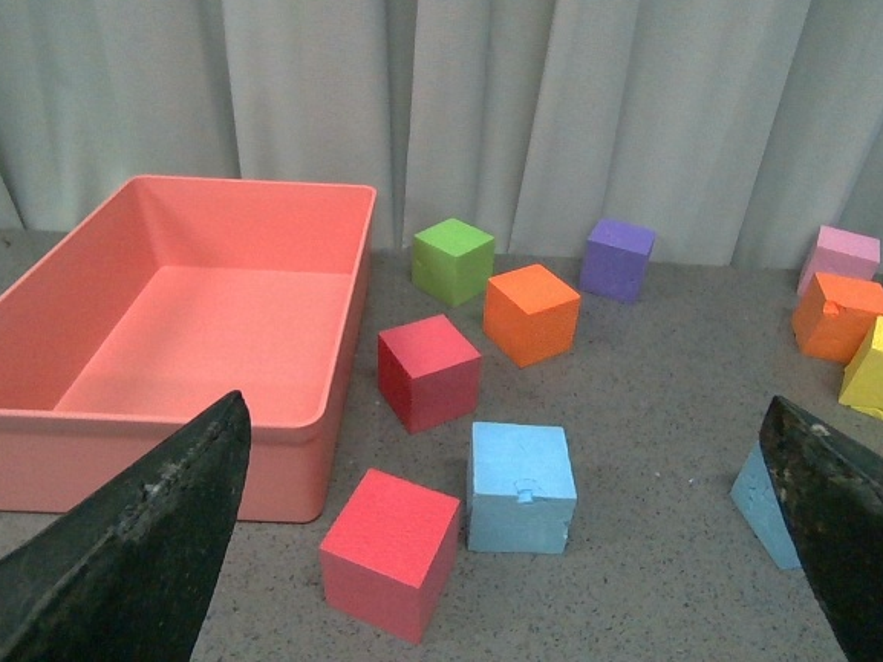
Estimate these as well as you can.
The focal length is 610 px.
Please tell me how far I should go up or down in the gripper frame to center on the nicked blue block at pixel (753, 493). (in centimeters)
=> The tool-frame vertical offset from the gripper line to the nicked blue block at pixel (753, 493) comes out to 25.1cm down.
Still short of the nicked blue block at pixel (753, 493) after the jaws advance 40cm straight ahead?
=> No
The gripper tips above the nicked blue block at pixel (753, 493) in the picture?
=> Yes.
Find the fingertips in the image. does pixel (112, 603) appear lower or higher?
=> In the image, pixel (112, 603) appears lower than the fingertips.
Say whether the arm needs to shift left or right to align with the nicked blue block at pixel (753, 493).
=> The nicked blue block at pixel (753, 493) lies to the gripper's right.
